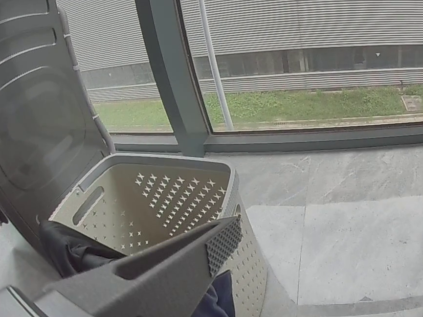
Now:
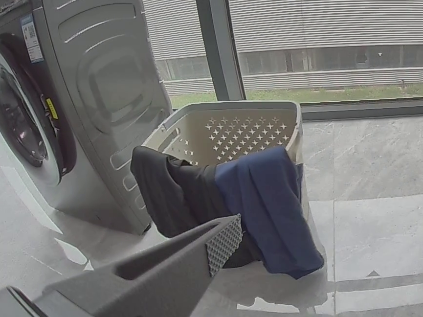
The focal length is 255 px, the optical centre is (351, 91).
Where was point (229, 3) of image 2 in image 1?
[183, 13]
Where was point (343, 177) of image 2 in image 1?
[315, 237]
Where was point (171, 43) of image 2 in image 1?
[124, 61]
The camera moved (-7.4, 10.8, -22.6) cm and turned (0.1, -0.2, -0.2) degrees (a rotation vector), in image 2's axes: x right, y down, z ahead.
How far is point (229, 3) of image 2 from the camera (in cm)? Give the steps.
Same point in image 1: (183, 13)
Lens distortion: too large to triangulate
Depth ≈ 105.7 cm
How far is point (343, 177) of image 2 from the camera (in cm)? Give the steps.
Same point in image 1: (315, 237)
Lens distortion: too large to triangulate
Depth ≈ 89.0 cm
